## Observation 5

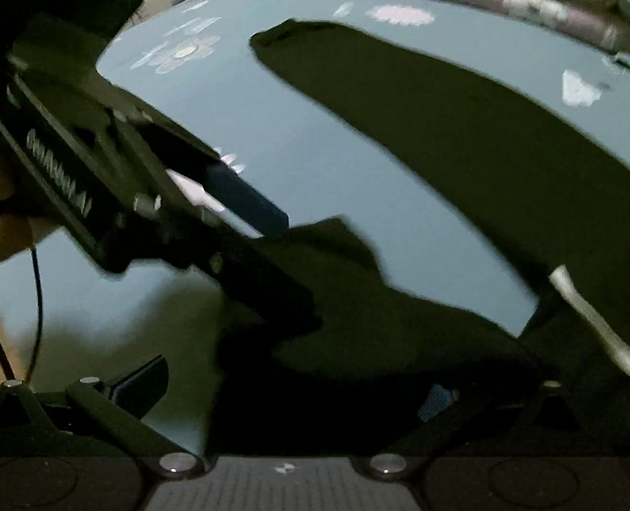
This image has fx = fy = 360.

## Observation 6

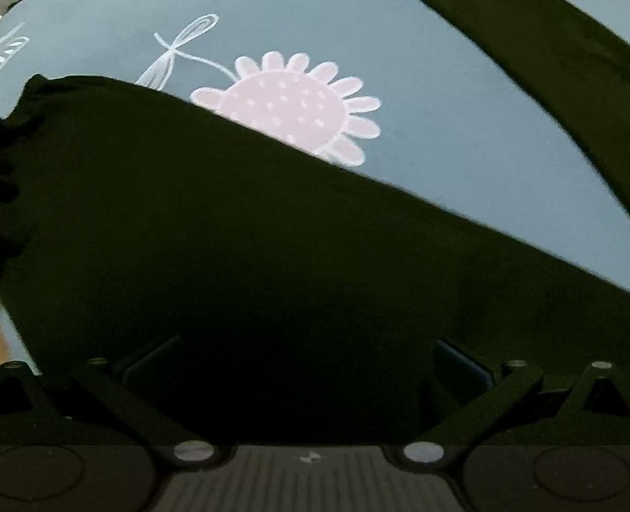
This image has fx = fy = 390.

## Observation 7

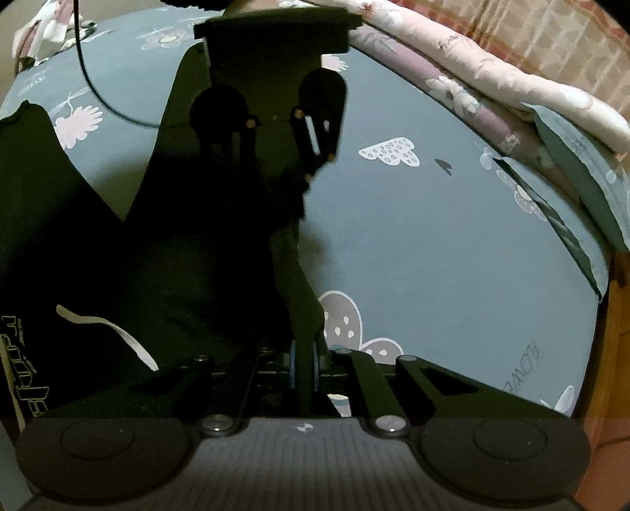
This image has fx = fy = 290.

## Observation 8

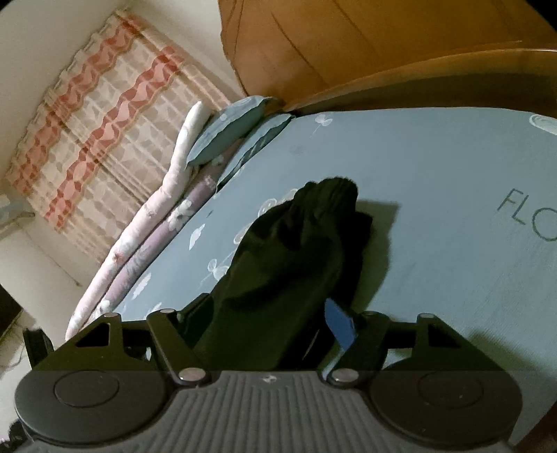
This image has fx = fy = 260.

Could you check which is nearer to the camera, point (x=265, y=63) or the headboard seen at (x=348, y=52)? The headboard seen at (x=348, y=52) is closest.
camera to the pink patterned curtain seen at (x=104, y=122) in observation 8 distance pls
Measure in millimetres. Looks like 1961mm.
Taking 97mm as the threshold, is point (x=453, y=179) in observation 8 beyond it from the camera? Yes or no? Yes.
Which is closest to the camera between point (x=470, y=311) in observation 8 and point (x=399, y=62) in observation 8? It looks like point (x=470, y=311) in observation 8 is nearer.
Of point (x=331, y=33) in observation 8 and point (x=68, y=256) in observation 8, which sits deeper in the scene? The farther one is point (x=68, y=256) in observation 8.
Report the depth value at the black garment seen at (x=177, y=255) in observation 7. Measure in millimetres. Looks like 280mm.
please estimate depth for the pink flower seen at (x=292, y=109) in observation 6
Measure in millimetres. It's 261mm away.
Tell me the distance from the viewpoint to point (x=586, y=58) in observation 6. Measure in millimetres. Its depth is about 273mm.
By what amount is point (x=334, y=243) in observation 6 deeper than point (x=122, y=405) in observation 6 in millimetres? My estimate is 135mm.
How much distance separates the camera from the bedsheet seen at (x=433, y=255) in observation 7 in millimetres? Estimated at 365mm.
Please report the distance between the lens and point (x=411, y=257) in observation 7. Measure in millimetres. Estimated at 356mm.
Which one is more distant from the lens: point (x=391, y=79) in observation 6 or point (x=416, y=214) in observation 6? Point (x=391, y=79) in observation 6 is farther.
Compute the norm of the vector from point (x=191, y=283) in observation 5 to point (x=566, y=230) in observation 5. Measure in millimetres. Best guess: 372mm.
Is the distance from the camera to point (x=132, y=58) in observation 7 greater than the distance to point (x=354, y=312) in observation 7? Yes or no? Yes.
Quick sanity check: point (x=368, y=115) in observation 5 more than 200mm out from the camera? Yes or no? Yes.
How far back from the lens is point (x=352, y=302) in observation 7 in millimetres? I'd estimate 310mm.
